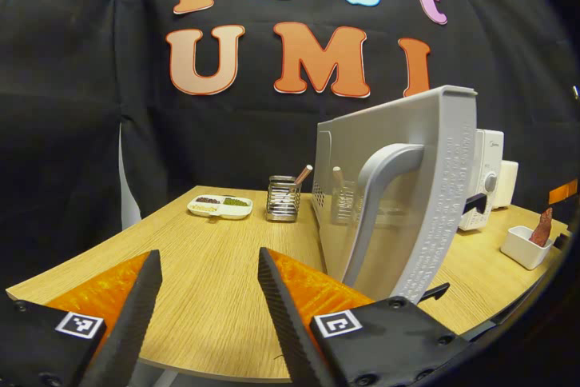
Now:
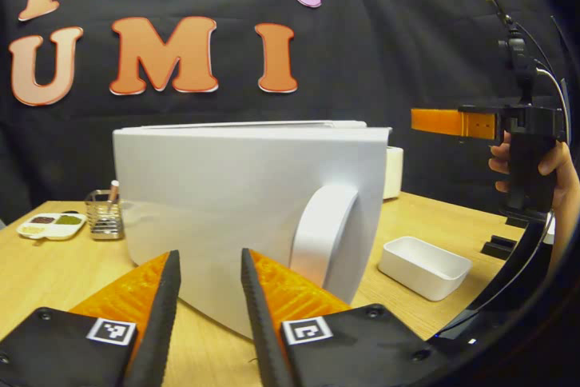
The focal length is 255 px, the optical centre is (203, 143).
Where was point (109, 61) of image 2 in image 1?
[272, 61]
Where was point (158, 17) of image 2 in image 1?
[314, 24]
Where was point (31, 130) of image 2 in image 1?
[186, 118]
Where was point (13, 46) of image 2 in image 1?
[170, 37]
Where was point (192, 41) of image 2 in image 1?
[347, 50]
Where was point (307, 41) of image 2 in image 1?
[440, 57]
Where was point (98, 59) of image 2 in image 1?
[259, 58]
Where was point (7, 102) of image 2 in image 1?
[160, 89]
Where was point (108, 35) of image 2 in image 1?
[269, 36]
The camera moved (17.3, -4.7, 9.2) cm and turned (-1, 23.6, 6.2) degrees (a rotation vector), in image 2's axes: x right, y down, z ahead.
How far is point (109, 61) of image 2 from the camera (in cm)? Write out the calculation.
Match in image 1: (272, 61)
Lens distortion: too large to triangulate
Depth ~ 80.2 cm
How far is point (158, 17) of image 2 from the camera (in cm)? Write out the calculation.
Match in image 1: (314, 24)
Lens distortion: too large to triangulate
Depth ~ 81.2 cm
